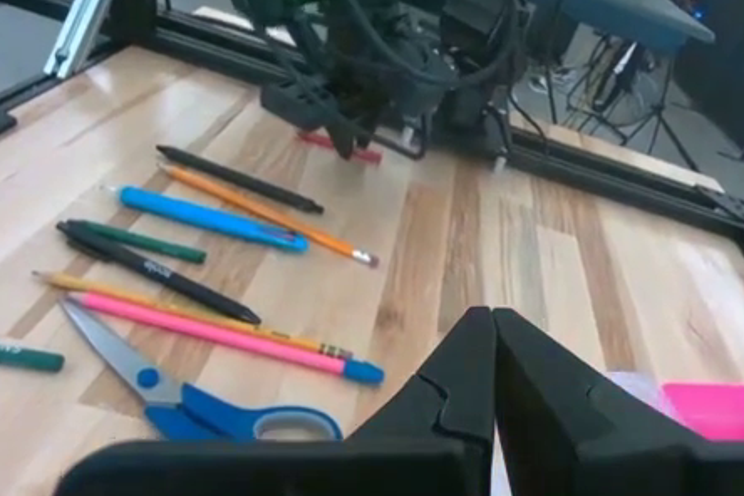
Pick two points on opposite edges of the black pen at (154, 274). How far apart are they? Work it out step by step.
Physical size ≈ 13.9 cm
Edge pixels: (58, 227), (253, 322)
Size in the image = √((253 - 58)² + (322 - 227)²) = 217 px
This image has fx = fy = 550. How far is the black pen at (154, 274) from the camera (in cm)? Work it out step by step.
Depth = focal length × physical size / size in the image = 550 × 13.9 / 217 = 35.2 cm
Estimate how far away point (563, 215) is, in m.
0.572
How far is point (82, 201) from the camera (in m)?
0.372
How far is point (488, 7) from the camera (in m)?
0.510
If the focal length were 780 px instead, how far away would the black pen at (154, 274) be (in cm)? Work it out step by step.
Depth = focal length × physical size / size in the image = 780 × 13.9 / 217 = 50.0 cm
